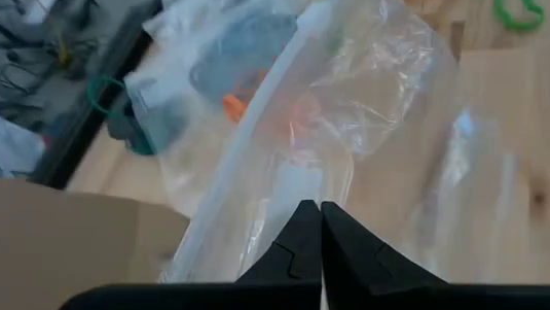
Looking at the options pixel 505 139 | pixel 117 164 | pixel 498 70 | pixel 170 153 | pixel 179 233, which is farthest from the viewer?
pixel 117 164

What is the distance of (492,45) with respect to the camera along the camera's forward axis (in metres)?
0.24

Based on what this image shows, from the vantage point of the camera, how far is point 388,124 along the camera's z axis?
24.0 cm

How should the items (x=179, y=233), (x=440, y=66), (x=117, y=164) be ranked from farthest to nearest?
(x=117, y=164) → (x=179, y=233) → (x=440, y=66)

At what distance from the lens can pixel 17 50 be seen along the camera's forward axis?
2574 mm

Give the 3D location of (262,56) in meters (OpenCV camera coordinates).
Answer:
(-0.010, -0.083, 0.282)

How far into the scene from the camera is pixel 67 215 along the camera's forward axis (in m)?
0.24

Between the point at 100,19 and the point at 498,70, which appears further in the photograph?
the point at 100,19

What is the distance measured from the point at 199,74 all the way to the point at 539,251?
0.898 feet

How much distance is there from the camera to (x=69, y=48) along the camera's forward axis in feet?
7.94

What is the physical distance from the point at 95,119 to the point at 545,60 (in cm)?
42.8

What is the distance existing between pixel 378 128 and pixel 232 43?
0.470 ft

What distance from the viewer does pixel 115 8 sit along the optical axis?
241.2 cm

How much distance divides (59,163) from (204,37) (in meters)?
0.21

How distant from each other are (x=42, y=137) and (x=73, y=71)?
1.35 metres

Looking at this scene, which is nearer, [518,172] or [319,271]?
[319,271]

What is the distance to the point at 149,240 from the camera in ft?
0.86

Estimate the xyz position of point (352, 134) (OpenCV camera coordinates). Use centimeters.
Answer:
(5.7, -1.5, 24.5)

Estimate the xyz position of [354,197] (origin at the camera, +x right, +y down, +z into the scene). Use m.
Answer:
(0.054, 0.029, 0.225)

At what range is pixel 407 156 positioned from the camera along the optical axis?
0.732 feet

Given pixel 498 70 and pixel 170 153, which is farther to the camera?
pixel 170 153

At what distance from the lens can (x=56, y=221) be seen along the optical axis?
0.23m

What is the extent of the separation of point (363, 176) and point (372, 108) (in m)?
0.06
